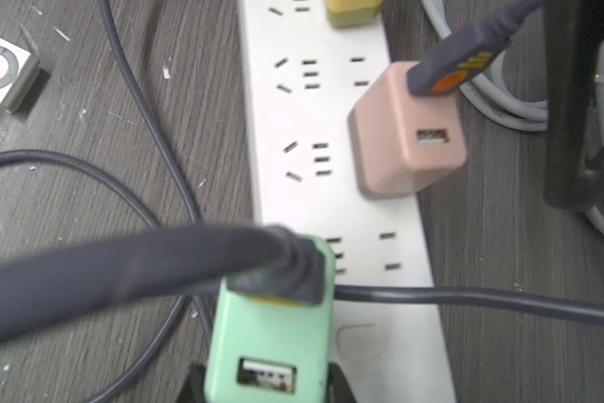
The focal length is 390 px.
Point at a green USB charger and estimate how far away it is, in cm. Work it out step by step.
Pixel: (270, 378)
Edge pixels: (214, 329), (329, 343)
Size in pixels = sqrt((329 - 214)^2 + (343 - 329)^2) = 116 px
Real size ≈ 2.4 cm
Depth = focal length * real size / size in pixels = 390 * 2.4 / 116 = 8.1 cm
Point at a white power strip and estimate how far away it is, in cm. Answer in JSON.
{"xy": [312, 64], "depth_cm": 19.4}
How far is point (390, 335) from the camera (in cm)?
16.2
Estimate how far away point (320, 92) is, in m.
0.19
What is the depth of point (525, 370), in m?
0.22
